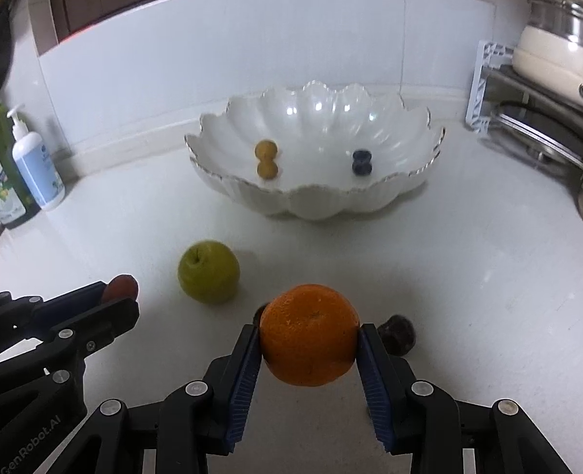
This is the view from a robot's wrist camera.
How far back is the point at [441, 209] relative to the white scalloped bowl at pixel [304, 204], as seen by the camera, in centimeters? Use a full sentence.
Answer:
The point at [441, 209] is farther from the camera than the white scalloped bowl at pixel [304, 204] by 5.5 cm.
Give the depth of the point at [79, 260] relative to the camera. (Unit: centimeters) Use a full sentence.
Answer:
The distance from the camera to the point at [79, 260] is 28.7 cm.
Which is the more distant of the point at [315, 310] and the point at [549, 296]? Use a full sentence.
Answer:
Of the point at [315, 310] and the point at [549, 296], the more distant from the viewpoint is the point at [549, 296].
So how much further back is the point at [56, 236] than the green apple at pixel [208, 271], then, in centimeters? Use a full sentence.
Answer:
The additional distance from the camera to the point at [56, 236], beyond the green apple at pixel [208, 271], is 12.2 cm.
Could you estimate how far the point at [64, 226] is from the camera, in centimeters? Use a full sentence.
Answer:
Along the camera's viewing axis, the point at [64, 226] is 34.2 cm out.
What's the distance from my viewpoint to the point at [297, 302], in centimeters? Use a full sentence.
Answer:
From the lens, the point at [297, 302] is about 12.0 cm away.
